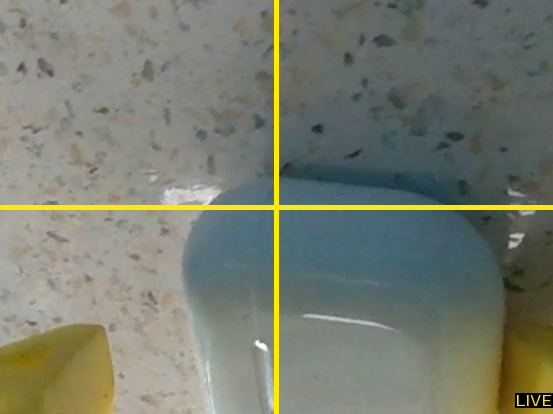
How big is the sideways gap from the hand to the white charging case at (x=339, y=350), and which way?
right by 0.2 inches

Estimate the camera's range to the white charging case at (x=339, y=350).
roughly 3.4 inches

